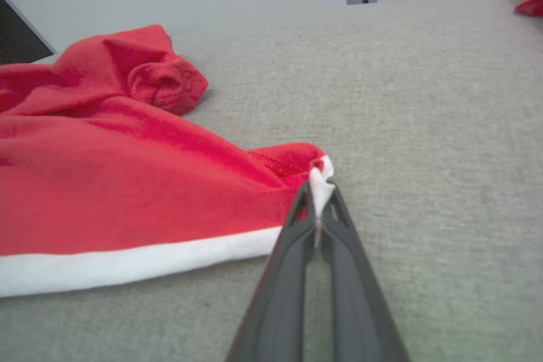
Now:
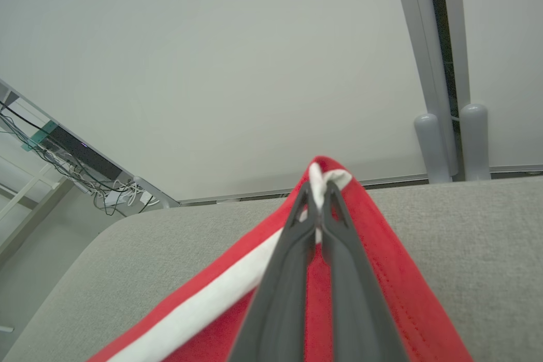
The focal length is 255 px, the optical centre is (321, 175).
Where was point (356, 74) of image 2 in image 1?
out of view
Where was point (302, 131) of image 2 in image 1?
[246, 6]
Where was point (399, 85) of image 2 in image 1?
out of view
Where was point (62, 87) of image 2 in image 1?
out of view
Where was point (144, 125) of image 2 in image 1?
out of view
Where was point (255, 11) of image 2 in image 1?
out of view
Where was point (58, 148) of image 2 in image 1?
out of view
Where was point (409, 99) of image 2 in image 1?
out of view
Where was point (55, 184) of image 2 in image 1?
out of view
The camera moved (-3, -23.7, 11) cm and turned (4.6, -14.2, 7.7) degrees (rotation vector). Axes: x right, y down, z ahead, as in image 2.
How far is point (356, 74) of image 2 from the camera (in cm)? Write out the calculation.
Match in image 1: out of view, so can't triangulate
Estimated depth ≈ 40.7 cm
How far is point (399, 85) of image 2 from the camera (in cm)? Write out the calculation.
Match in image 1: out of view, so can't triangulate
Estimated depth ≈ 40.2 cm
